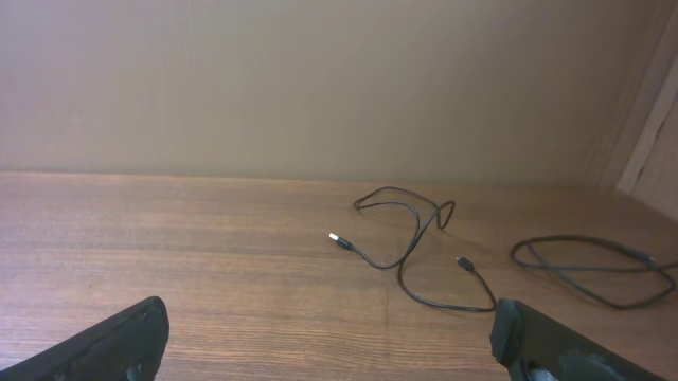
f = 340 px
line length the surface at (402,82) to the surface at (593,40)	30.5 cm
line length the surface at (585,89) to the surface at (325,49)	43.9 cm
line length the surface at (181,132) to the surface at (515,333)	62.8 cm
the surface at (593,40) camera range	53.8 cm
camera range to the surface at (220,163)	63.4 cm
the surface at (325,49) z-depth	54.7 cm
